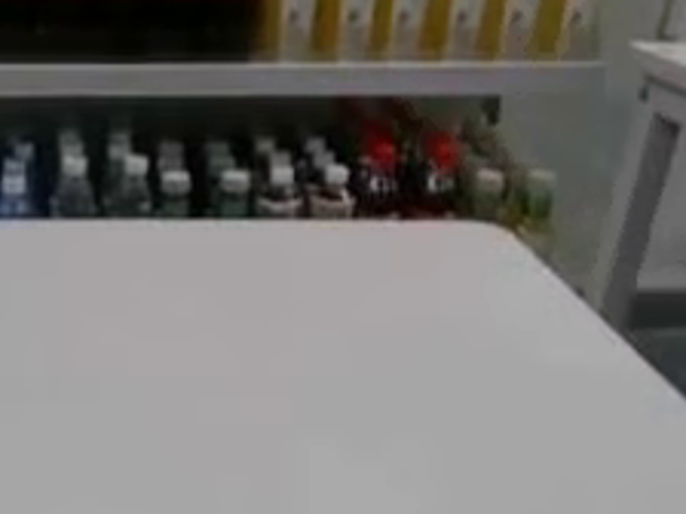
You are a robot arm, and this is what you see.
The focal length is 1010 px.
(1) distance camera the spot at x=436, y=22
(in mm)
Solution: About 1367 mm
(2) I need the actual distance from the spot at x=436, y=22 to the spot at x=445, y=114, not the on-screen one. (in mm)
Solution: About 305 mm
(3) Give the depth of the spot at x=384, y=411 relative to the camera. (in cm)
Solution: About 44.4 cm
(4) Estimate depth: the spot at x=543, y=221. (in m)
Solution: About 1.489 m
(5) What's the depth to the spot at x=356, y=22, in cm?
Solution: About 133.7 cm
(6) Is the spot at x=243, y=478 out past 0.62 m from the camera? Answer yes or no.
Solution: No
